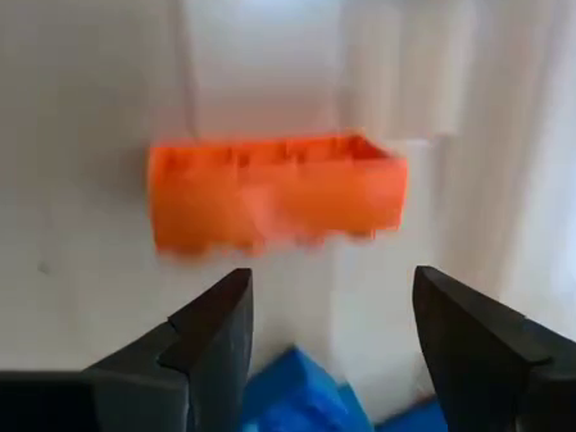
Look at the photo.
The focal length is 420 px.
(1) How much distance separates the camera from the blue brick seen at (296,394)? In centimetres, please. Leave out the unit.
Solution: 15.2
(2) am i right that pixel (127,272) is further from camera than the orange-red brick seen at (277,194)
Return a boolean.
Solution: true
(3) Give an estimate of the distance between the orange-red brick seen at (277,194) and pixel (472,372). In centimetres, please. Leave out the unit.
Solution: 5.7
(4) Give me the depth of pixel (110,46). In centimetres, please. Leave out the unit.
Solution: 10.3
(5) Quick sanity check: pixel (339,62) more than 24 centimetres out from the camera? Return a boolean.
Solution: false
